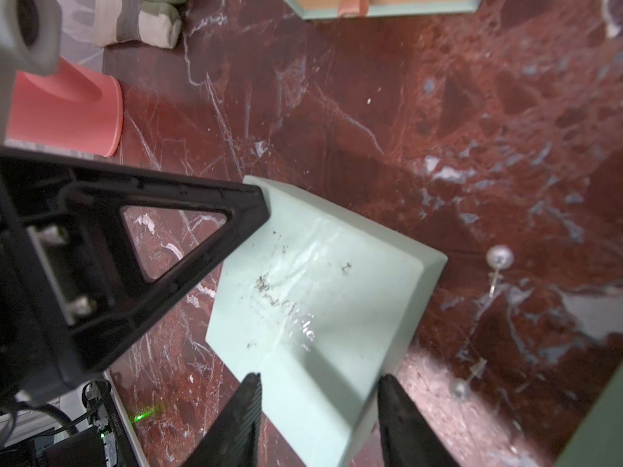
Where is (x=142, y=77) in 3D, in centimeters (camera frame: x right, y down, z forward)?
(-18.4, -15.8, 29.0)

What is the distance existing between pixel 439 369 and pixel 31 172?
151mm

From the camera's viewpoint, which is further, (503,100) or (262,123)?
(262,123)

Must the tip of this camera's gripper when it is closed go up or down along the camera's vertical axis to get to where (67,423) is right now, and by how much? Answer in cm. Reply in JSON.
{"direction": "down", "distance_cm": 17.8}

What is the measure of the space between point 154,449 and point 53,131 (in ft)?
1.117

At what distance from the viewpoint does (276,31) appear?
16.4 cm

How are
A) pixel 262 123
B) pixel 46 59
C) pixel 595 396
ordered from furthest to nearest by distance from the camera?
pixel 262 123 → pixel 46 59 → pixel 595 396

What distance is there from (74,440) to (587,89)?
1.705 feet

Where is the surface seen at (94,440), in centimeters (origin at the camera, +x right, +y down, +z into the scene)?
(-26.7, 23.8, 32.6)

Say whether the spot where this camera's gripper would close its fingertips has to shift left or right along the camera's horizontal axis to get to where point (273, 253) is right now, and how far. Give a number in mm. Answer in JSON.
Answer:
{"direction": "left", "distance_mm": 19}

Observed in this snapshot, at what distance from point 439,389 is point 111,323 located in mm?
122

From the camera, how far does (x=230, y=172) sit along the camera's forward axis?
0.194 metres

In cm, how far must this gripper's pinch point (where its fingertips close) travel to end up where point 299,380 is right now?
1.3

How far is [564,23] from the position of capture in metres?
0.084

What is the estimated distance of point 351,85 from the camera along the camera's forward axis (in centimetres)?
13.2

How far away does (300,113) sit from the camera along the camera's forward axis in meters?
0.153

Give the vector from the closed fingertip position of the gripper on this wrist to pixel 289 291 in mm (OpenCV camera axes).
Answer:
(-11, -29, 15)

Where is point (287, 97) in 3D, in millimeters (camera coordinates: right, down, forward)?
(-14, -76, 159)

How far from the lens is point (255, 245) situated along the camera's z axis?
0.408 ft

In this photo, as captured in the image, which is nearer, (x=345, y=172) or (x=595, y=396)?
(x=595, y=396)

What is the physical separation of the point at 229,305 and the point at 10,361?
75mm

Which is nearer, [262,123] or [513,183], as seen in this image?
[513,183]

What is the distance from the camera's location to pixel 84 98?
29.3 centimetres

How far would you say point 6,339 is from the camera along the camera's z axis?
7.1cm

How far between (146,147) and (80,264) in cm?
24.9

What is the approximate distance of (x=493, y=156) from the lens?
9.6 cm

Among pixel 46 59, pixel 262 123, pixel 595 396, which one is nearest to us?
pixel 595 396
